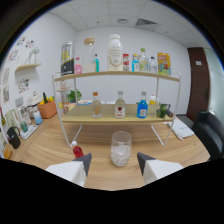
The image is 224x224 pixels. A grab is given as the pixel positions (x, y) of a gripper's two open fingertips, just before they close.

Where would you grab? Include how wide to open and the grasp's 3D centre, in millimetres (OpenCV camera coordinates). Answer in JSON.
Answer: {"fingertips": [[108, 143], [134, 144]], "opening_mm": 84, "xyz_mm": [30, 102, 271]}

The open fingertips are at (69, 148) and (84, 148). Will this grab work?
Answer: Yes

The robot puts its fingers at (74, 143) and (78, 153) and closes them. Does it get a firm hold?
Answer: No

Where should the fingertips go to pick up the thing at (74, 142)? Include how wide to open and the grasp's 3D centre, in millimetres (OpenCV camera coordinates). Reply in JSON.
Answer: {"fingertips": [[72, 148], [80, 148]], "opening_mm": 31, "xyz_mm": [-137, 137, 296]}

